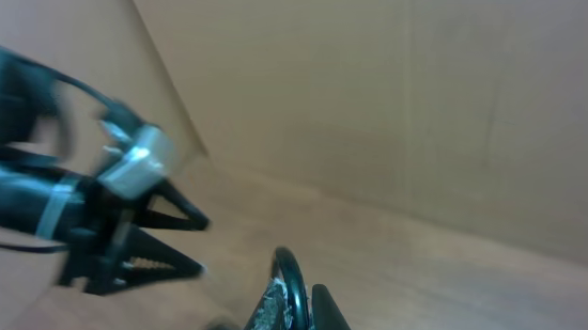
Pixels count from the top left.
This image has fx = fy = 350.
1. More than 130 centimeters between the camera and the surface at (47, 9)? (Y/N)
N
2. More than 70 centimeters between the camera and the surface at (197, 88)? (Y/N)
Y
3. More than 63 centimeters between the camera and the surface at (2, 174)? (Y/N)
N
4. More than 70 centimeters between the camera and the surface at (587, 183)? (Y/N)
N
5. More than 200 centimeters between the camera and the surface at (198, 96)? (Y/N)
N
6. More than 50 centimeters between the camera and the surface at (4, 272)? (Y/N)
Y
